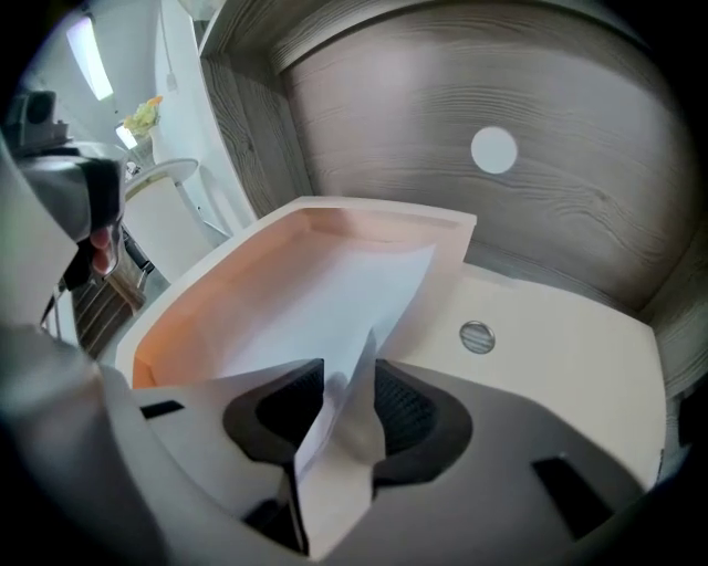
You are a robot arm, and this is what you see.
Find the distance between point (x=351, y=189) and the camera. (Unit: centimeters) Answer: approx. 27.1 cm
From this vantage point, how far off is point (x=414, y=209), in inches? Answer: approx. 5.9 in
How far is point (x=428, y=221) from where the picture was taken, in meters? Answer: approx. 0.144 m
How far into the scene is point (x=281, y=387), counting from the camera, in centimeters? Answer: approx. 6.7 cm
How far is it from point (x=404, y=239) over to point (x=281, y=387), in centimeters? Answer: approx. 15.8 cm
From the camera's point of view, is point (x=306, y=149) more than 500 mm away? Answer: no
